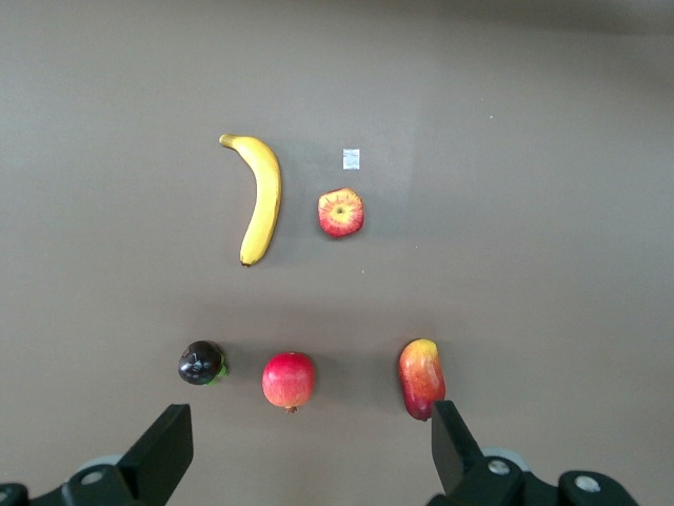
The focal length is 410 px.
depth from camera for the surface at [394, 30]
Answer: I'd say 582 mm.
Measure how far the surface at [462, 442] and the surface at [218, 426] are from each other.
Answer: 610 mm
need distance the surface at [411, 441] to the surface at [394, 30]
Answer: They're about 627 mm apart.
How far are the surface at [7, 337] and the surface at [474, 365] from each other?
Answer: That's roughly 726 mm.
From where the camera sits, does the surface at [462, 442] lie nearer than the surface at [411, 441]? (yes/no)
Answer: Yes
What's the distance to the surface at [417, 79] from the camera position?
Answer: It's about 591 mm away.
